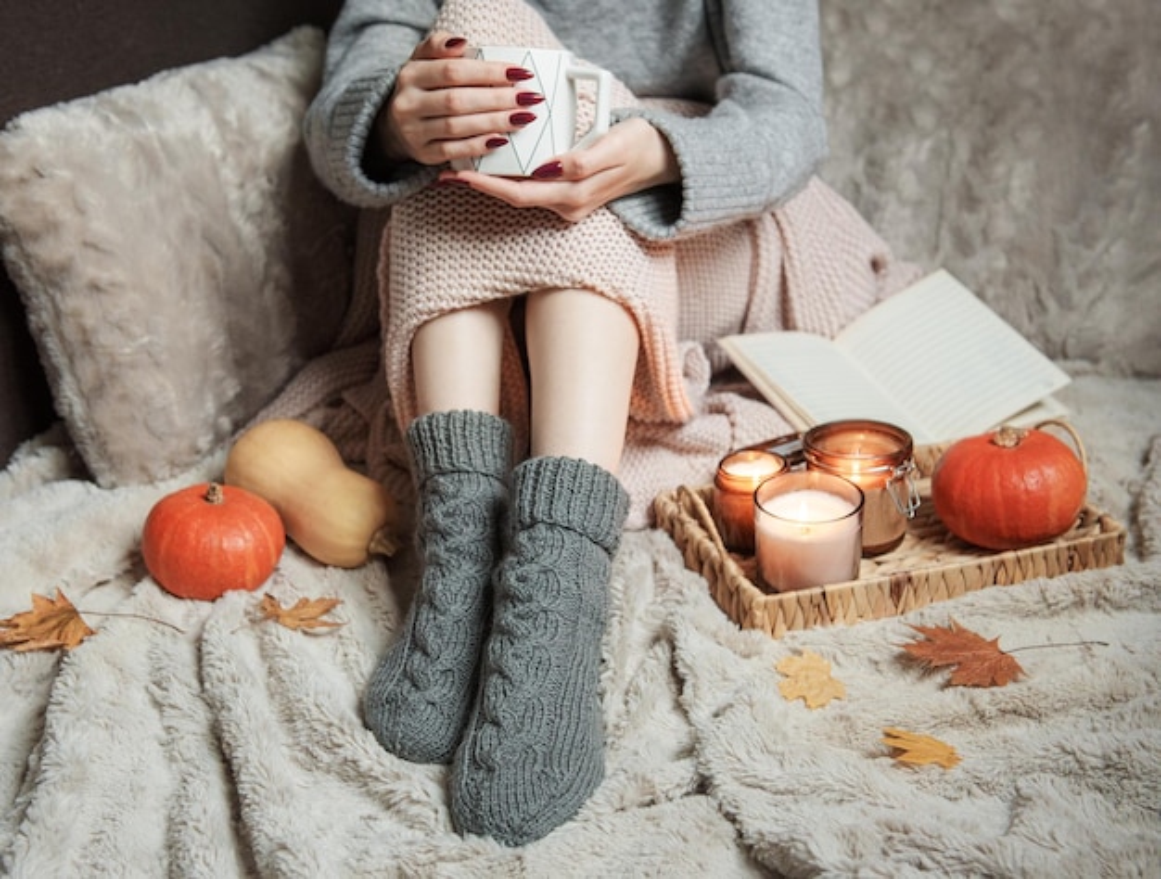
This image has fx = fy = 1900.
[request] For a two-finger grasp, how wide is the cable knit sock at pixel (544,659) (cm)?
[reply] about 8 cm
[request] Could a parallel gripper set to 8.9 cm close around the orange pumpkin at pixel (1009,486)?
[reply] no
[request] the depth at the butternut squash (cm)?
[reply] about 163 cm
